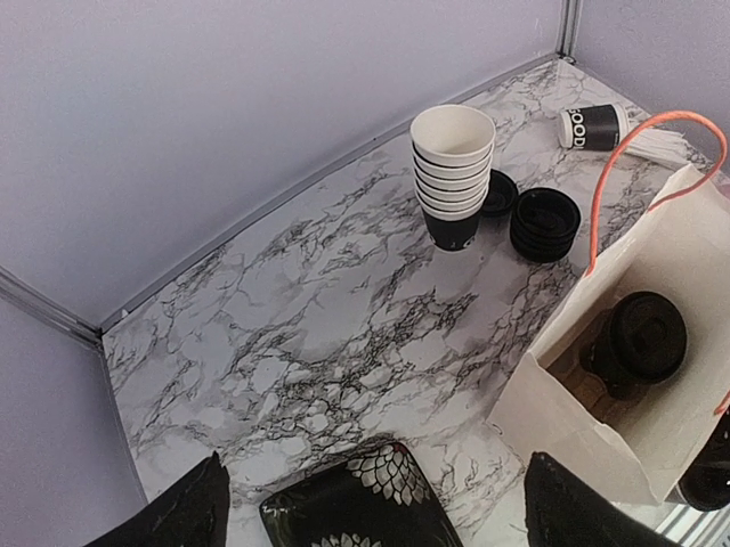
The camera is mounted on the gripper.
which way to nudge the arm for the white paper bag at (673,255), left or right right
Tell me the distance from the viewpoint to the white paper bag at (673,255). (Unit: cm) Write numbers in words. twenty-eight centimetres
